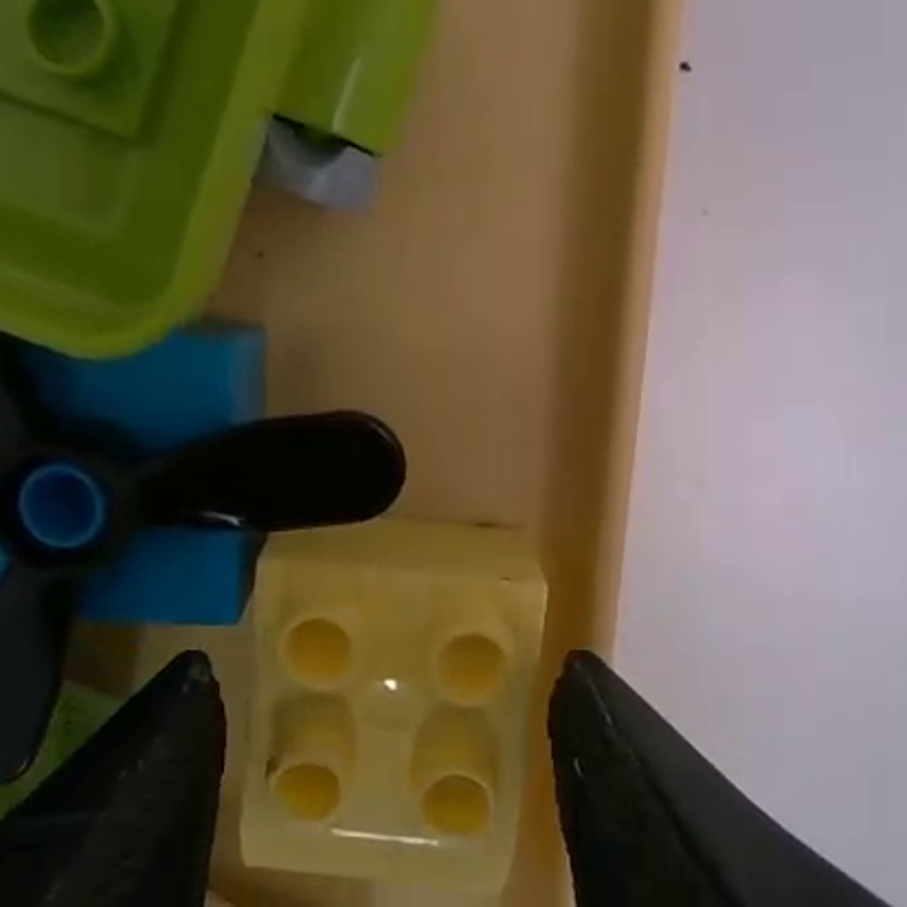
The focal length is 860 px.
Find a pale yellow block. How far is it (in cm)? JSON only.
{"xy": [392, 734], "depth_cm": 9.4}
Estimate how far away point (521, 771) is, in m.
0.095
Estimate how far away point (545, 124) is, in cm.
10.3
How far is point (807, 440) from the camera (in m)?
0.109
